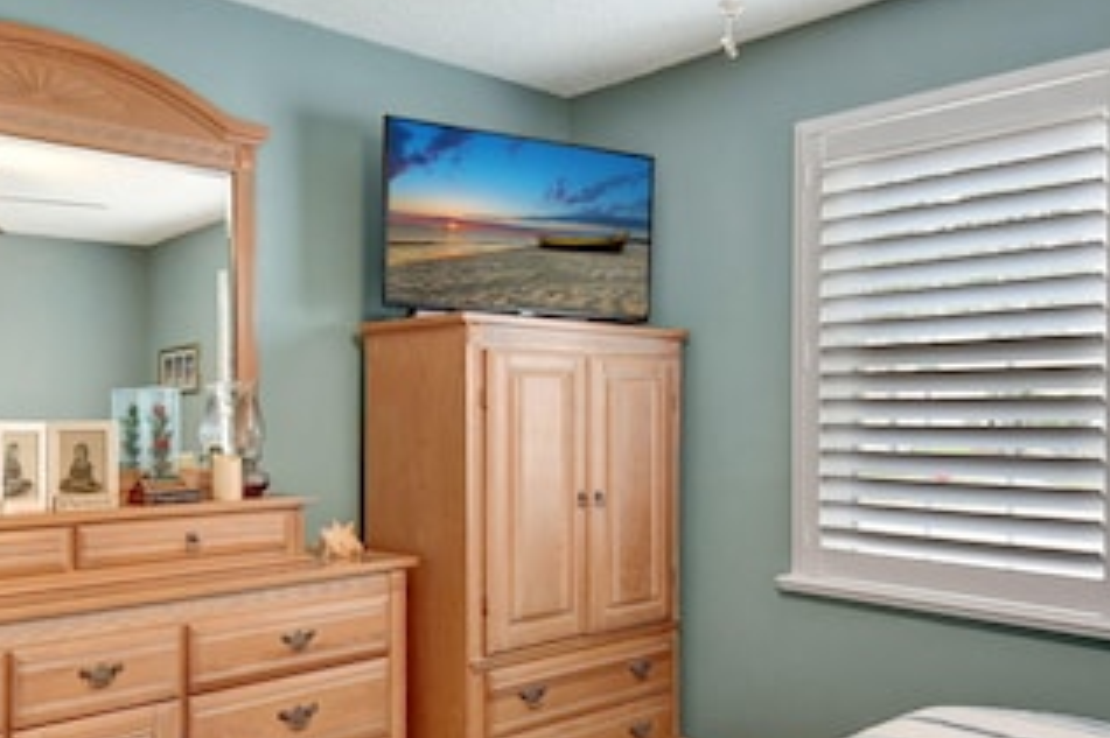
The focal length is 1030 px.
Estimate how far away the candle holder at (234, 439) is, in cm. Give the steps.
Edge pixels: (226, 380), (237, 498)
Real size ≈ 34.7 cm
Size in the image = √((237 − 226)² + (498 − 380)²) = 119 px
Depth = focal length × real size / size in the image = 1030 × 34.7 / 119 = 300.3 cm
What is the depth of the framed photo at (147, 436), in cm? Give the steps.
Edge pixels: (150, 385), (150, 477)
Real size ≈ 26.0 cm
Size in the image = 477 − 385 = 92 px
Depth = focal length × real size / size in the image = 1030 × 26.0 / 92 = 291.1 cm
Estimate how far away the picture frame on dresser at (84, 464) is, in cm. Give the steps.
Edge pixels: (84, 420), (84, 508)
Real size ≈ 23.5 cm
Size in the image = 508 − 420 = 88 px
Depth = focal length × real size / size in the image = 1030 × 23.5 / 88 = 275.1 cm
